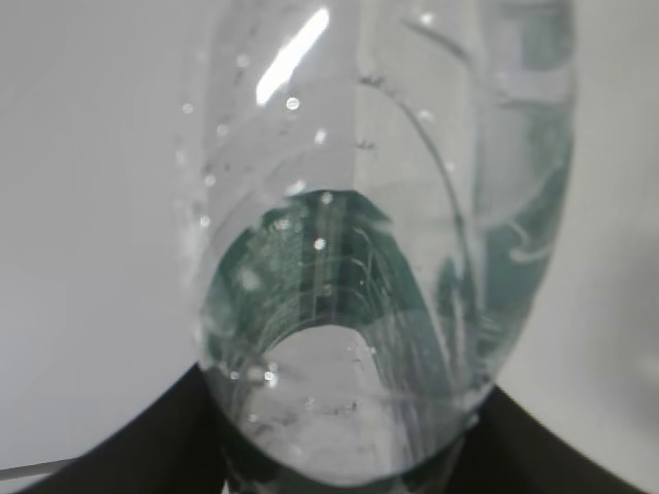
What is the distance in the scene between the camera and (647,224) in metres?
0.183

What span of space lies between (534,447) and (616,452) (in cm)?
18.3

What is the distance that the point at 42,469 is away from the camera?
0.313 m

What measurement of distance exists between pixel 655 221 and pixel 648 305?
0.032m

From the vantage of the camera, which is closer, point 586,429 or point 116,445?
point 116,445

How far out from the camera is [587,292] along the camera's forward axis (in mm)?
224

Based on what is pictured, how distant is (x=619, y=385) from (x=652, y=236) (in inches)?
2.75

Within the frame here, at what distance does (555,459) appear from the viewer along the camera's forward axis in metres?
0.074

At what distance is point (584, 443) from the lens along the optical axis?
9.64 inches

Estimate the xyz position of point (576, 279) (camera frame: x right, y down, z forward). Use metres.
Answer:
(0.111, 0.022, 0.231)

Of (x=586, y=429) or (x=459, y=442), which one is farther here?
(x=586, y=429)

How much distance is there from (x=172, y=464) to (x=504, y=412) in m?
0.054

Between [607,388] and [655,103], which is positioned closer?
[655,103]

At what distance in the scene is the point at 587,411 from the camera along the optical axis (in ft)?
0.781

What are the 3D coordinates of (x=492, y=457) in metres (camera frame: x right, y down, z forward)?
(0.025, 0.035, 0.078)

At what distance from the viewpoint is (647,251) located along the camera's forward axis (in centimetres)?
18.5

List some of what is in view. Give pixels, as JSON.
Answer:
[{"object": "bottle", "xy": [371, 236]}]

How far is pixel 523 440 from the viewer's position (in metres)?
0.078
